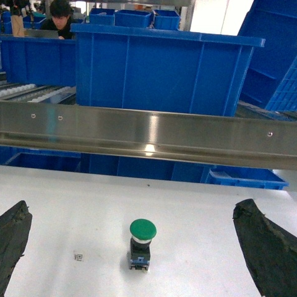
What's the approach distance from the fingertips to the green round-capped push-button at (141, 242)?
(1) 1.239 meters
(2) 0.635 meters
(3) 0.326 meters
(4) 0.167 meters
4
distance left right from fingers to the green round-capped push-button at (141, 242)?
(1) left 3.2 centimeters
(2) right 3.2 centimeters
2
